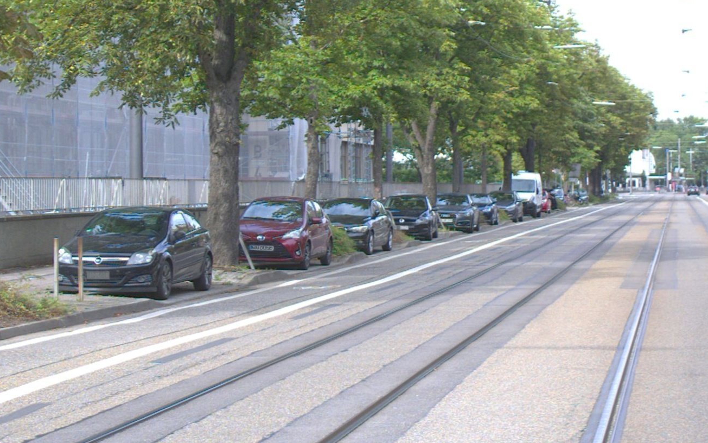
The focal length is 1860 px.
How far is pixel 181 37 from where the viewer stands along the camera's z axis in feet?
98.8

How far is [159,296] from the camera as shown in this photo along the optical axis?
26.9 meters

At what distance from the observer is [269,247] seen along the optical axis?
38.1m

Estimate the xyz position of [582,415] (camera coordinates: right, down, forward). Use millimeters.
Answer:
(1528, 1285, 12501)

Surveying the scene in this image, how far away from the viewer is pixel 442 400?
13378mm

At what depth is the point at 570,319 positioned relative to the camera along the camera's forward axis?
70.1 feet

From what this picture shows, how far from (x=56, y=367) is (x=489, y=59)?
50.6 meters

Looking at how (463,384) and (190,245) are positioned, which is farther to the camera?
(190,245)

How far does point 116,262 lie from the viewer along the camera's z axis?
27.9 m

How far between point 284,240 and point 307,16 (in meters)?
5.11

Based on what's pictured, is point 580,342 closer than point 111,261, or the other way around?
point 580,342

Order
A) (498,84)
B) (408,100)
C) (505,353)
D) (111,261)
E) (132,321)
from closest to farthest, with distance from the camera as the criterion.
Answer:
(505,353) → (132,321) → (111,261) → (408,100) → (498,84)

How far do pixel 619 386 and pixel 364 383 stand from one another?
1.97 metres

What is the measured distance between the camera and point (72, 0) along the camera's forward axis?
3281 cm

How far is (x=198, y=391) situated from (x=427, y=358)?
327cm

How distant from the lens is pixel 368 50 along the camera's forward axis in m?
45.0

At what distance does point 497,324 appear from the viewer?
20786 mm

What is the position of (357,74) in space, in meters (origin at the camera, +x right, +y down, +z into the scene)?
(0.09, -3.65, 46.38)

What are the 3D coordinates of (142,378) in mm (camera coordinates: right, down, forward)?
(-1730, 1277, 15208)

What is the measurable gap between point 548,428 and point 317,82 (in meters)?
35.5

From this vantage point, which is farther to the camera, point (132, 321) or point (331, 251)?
point (331, 251)

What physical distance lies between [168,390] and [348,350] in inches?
142

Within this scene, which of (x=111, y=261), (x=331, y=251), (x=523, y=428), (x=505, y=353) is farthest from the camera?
(x=331, y=251)
